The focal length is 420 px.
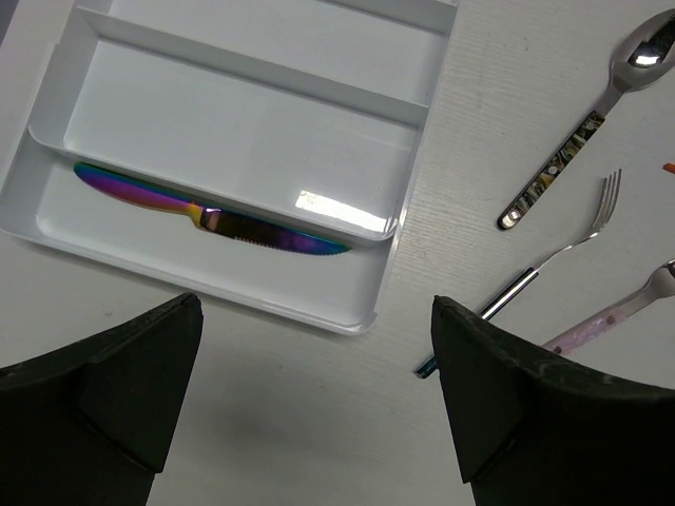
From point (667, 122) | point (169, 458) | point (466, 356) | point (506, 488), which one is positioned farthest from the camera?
point (667, 122)

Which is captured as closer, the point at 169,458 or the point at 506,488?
the point at 506,488

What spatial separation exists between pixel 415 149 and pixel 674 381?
26.5 cm

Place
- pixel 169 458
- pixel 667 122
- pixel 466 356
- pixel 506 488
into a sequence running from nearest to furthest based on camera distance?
pixel 506 488
pixel 466 356
pixel 169 458
pixel 667 122

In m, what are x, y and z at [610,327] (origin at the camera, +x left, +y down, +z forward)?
(-0.210, 0.053, 0.307)

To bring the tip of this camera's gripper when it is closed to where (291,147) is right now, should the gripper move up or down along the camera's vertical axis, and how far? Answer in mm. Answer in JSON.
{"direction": "up", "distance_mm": 101}

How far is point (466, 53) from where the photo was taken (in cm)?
32.8

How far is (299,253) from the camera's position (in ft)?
1.024

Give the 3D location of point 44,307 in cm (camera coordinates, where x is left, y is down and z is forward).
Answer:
(21.6, 3.8, 31.1)

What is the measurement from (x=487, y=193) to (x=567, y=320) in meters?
0.115

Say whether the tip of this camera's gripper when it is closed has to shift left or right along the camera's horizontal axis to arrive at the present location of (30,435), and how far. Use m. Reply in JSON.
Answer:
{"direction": "left", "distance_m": 0.043}

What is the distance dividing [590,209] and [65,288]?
1.340 ft

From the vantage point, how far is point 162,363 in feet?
0.382

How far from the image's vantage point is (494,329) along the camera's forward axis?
0.346ft

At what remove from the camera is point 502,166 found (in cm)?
32.2

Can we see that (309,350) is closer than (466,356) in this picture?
No

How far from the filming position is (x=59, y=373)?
7.7 centimetres

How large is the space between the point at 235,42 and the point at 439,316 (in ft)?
0.945

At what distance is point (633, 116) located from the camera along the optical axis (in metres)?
0.326

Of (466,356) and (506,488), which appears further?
(466,356)

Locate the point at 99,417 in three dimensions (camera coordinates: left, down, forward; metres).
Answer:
(0.048, 0.034, 0.086)

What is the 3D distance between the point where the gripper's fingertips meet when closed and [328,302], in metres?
0.161

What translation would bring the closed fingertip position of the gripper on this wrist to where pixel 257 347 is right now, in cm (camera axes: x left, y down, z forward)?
(4.8, 5.1, 16.1)

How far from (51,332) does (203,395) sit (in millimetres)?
125

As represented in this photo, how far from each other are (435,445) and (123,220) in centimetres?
28.8

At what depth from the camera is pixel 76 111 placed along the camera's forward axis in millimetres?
316

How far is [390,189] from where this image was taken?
316 millimetres
